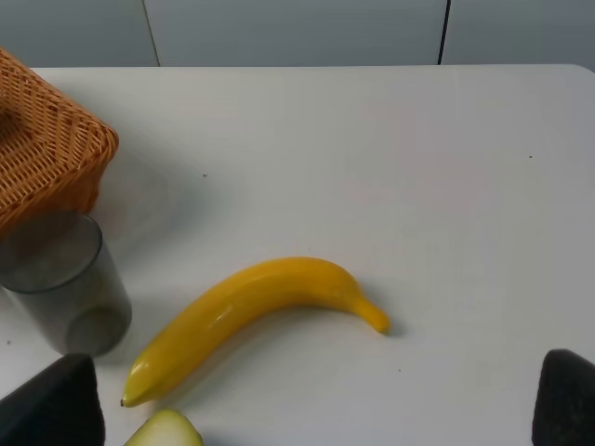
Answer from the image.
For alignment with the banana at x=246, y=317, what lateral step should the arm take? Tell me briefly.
0.033 m left.
